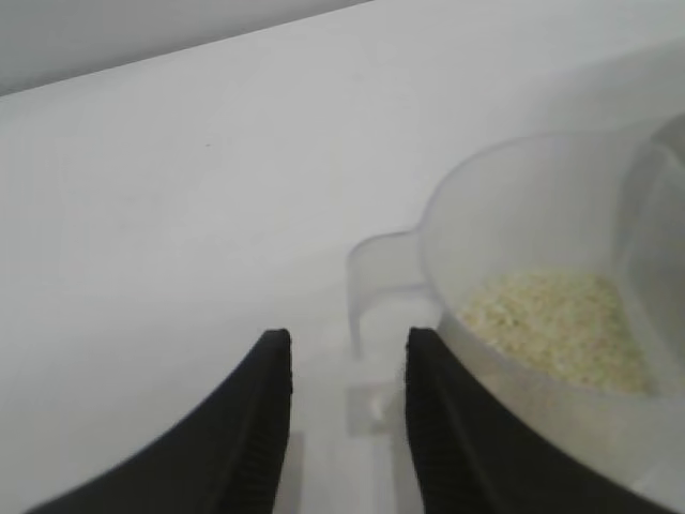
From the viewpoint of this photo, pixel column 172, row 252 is 9.2 inches away.
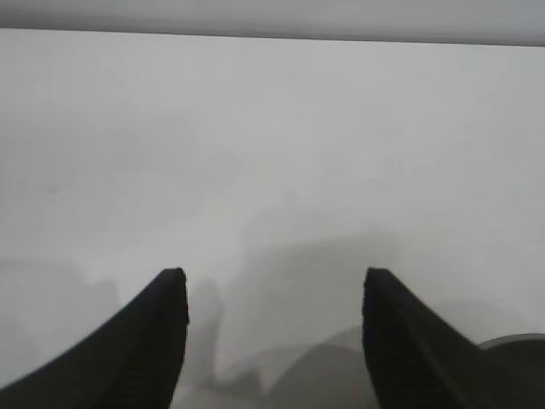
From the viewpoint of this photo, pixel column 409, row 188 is 12.9 inches away.
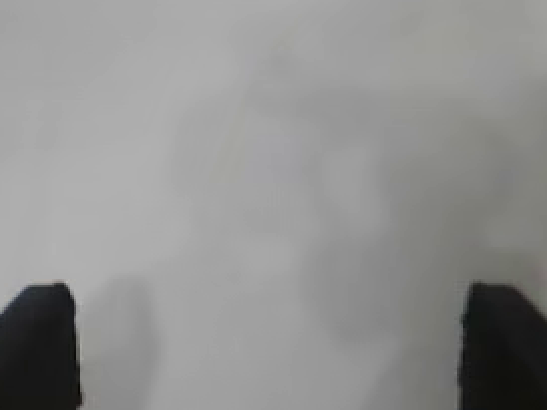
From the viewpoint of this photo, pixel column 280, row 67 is 11.0 inches away.
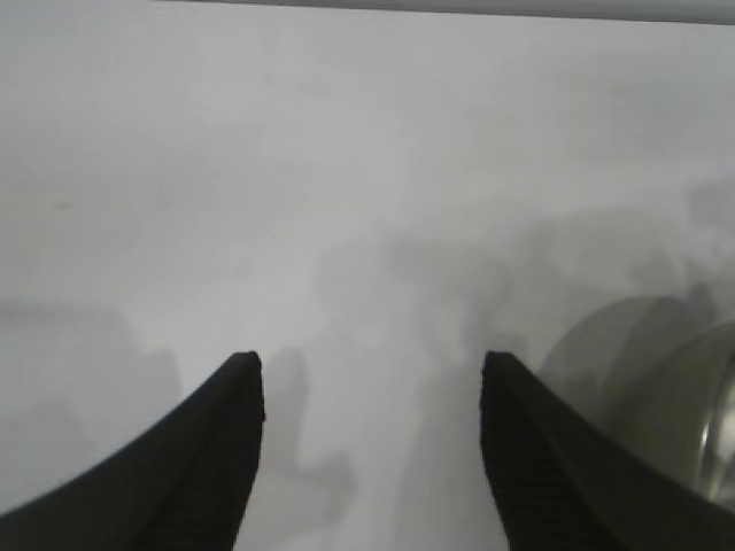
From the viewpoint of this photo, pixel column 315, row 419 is 9.7 inches away.
